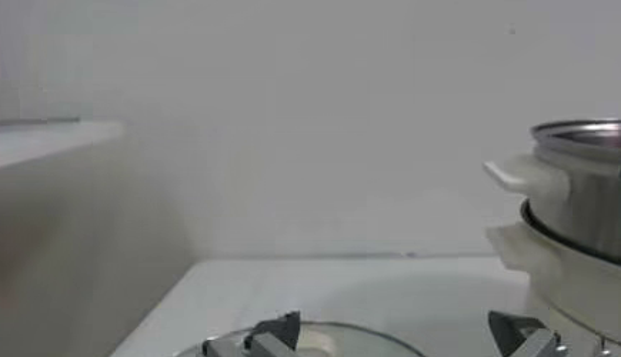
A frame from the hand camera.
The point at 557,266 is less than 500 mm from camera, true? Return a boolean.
true
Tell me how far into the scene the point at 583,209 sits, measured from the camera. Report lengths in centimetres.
29.2 cm
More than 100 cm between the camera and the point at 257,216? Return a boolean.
false
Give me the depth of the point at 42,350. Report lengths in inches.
31.4 in
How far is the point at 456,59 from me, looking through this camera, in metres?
0.629 m
